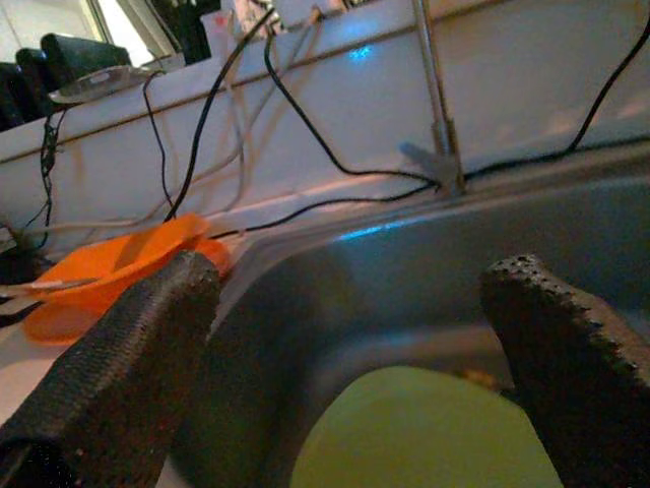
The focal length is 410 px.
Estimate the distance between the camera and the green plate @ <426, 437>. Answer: 37.5 centimetres.
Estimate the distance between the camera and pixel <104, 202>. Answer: 62.2 centimetres.
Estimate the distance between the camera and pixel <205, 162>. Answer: 56.5 centimetres.
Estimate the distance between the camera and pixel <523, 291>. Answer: 8.4 centimetres.
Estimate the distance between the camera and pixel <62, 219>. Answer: 65.1 centimetres.
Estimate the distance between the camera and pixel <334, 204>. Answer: 56.9 centimetres.
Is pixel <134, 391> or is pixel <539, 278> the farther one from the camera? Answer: Pixel <539, 278>.
